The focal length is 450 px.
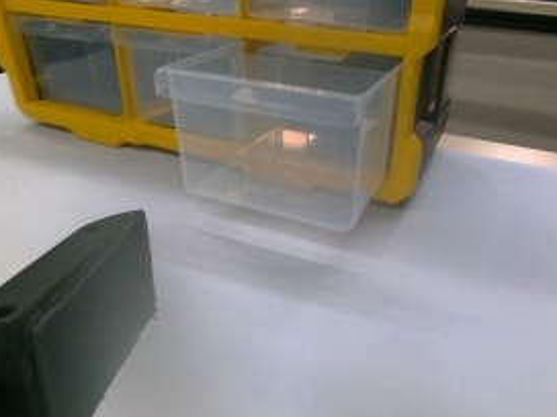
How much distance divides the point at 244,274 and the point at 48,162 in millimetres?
229

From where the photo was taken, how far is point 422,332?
8.33 inches

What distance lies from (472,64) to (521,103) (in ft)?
0.635

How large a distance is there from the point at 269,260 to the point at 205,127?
0.279 ft

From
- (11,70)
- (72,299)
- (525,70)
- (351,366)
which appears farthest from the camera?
(525,70)

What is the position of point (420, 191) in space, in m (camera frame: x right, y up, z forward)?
(0.110, 0.013, 0.333)

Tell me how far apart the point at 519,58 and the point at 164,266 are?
52.40 inches

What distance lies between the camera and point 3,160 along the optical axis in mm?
390

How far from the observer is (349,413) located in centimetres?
17.8

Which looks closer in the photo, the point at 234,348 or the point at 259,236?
the point at 234,348

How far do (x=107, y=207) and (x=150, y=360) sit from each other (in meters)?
0.148

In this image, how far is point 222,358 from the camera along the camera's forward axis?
20.5cm

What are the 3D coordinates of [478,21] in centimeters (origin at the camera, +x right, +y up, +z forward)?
(58.9, 55.3, 123.9)

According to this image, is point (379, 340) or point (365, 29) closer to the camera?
point (379, 340)

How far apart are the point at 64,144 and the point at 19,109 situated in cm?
7.8

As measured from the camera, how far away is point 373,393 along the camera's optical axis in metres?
0.185

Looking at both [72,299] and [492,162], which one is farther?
[492,162]

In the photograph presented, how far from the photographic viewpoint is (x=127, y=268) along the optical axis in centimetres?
8.4

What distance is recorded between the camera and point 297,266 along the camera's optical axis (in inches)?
10.22

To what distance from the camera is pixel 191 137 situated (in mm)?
266

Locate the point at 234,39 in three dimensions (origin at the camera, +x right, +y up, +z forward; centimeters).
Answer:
(-3.0, 12.0, 31.6)

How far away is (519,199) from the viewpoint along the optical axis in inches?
12.56

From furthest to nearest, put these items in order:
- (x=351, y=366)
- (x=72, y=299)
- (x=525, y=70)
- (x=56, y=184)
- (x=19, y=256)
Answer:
(x=525, y=70), (x=56, y=184), (x=19, y=256), (x=351, y=366), (x=72, y=299)
